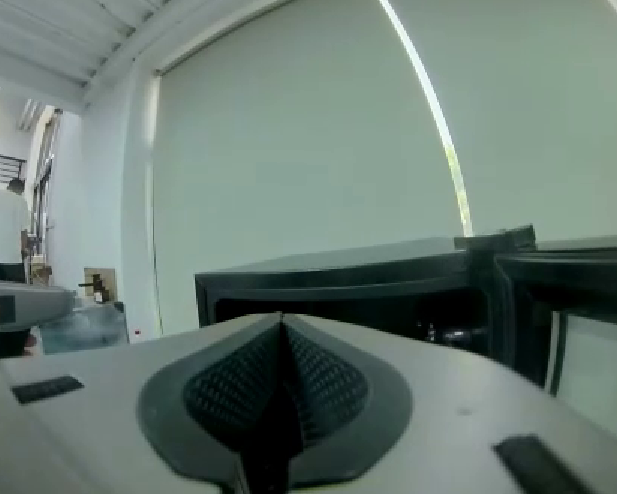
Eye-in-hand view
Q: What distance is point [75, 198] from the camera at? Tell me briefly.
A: Roughly 1463 mm from the viewpoint.
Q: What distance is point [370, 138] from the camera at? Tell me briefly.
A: Roughly 888 mm from the viewpoint.
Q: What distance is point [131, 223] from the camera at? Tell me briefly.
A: Roughly 1219 mm from the viewpoint.
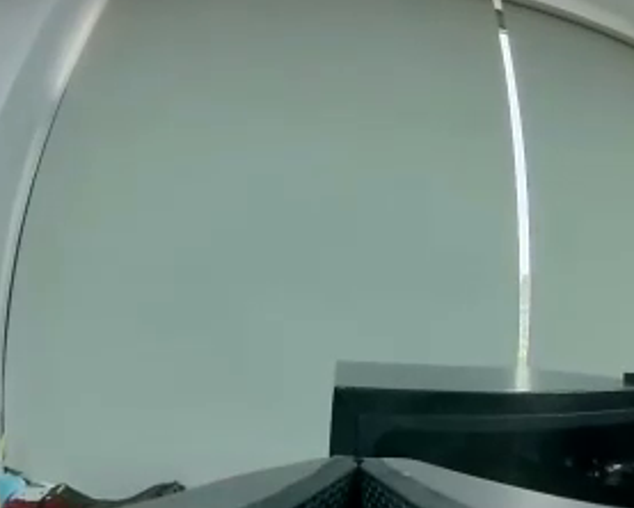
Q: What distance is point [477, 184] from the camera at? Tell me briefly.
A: Roughly 1059 mm from the viewpoint.
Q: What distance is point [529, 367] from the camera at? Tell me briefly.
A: Roughly 926 mm from the viewpoint.
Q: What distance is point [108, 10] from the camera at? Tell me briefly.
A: Roughly 1322 mm from the viewpoint.
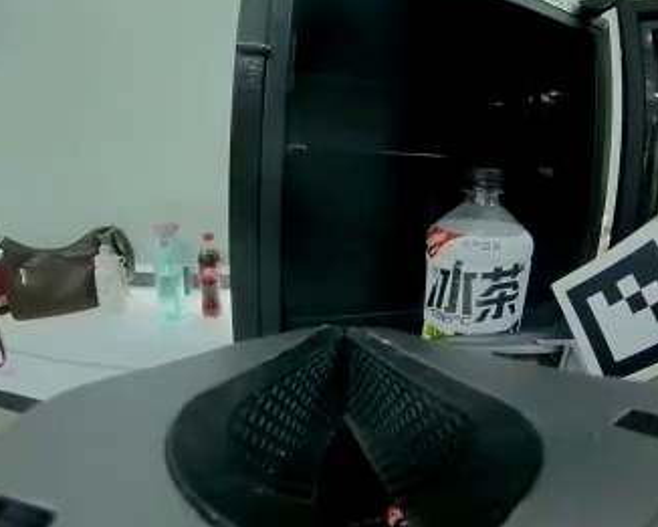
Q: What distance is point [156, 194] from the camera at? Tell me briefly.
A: Roughly 832 mm from the viewpoint.
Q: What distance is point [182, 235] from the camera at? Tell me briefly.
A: Roughly 895 mm from the viewpoint.
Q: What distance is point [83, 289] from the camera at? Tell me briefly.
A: Roughly 793 mm from the viewpoint.
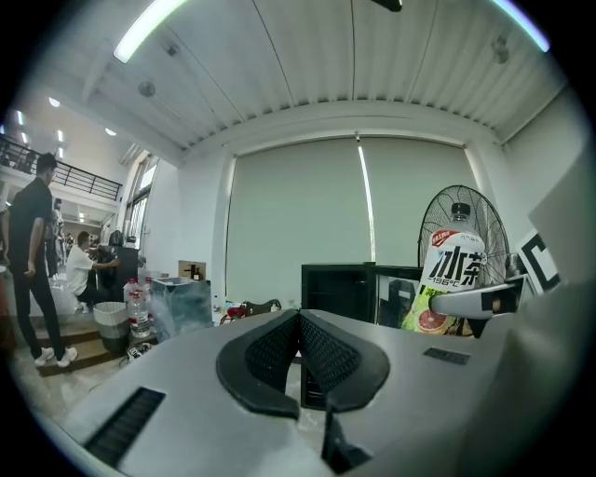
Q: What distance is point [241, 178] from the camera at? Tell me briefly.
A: Roughly 1843 mm from the viewpoint.
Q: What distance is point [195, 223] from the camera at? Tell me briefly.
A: Roughly 1685 mm from the viewpoint.
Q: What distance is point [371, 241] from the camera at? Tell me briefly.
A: Roughly 1348 mm from the viewpoint.
